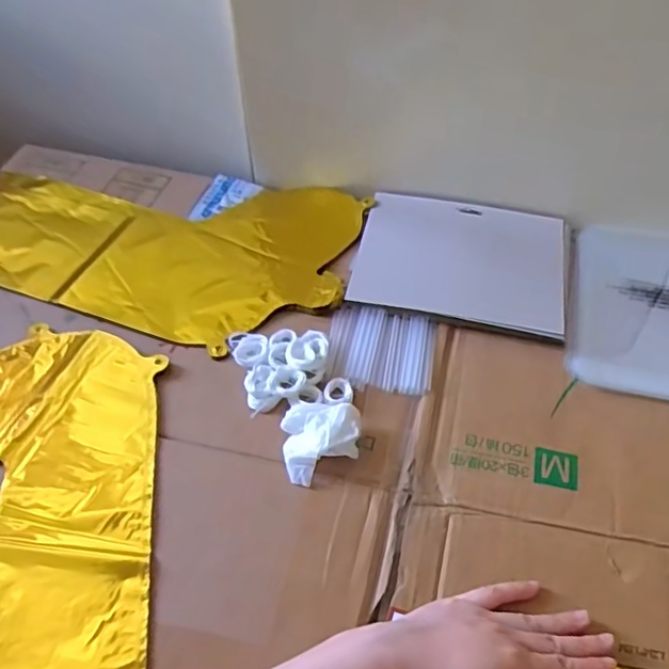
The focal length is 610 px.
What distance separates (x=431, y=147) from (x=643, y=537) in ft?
1.502

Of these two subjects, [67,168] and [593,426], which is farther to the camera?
[67,168]

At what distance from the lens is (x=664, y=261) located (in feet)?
2.150

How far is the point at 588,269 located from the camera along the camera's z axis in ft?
1.989

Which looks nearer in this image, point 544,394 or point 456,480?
point 456,480

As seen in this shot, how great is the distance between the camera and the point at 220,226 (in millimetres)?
646

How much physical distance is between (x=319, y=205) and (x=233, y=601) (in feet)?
1.366

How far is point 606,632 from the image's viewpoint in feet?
1.153

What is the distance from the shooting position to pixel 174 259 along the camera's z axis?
0.599 metres

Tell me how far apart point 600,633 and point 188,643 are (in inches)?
10.34

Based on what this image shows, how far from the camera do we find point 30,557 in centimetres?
40.0

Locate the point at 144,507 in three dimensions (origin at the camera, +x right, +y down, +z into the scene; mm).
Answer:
(-131, 122, 423)

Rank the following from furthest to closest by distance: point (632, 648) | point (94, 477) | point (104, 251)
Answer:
1. point (104, 251)
2. point (94, 477)
3. point (632, 648)

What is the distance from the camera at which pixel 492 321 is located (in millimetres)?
554

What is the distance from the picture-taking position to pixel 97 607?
376 millimetres

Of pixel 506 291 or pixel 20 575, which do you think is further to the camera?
pixel 506 291

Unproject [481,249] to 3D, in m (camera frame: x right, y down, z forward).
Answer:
(0.146, -0.079, 0.612)

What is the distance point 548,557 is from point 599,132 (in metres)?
0.487

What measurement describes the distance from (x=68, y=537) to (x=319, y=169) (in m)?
0.447

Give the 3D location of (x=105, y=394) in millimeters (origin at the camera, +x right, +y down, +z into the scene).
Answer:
(-173, 49, 484)

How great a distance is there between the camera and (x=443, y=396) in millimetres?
494

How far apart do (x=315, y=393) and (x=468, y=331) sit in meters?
0.156

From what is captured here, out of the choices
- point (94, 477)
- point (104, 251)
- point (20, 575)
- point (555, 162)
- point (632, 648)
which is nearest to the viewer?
point (632, 648)
